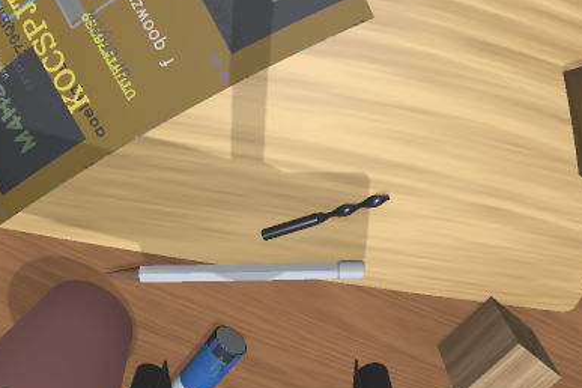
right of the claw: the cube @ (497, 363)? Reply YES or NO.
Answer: YES
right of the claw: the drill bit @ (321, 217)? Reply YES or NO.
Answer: YES
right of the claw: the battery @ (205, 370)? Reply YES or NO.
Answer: NO
